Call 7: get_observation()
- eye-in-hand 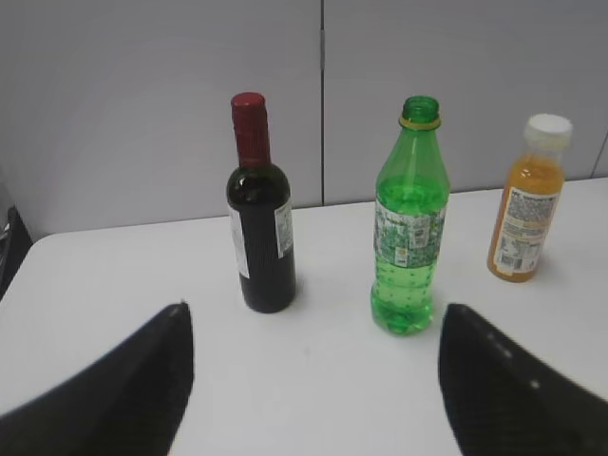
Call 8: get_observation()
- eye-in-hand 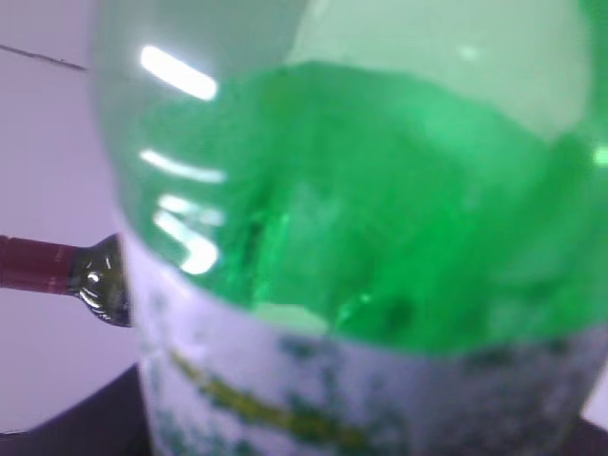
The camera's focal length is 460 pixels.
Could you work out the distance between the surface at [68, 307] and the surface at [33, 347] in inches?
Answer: 2.3 inches.
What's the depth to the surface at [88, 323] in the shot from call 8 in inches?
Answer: 19.0 inches.
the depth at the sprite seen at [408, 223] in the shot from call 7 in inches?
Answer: 14.3 inches.
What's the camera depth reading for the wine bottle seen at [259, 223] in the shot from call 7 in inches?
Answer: 16.4 inches.
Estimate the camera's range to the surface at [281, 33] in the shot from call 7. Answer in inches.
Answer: 19.5 inches.
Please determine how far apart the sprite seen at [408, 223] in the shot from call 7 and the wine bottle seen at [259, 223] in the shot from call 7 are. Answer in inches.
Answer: 5.2 inches.
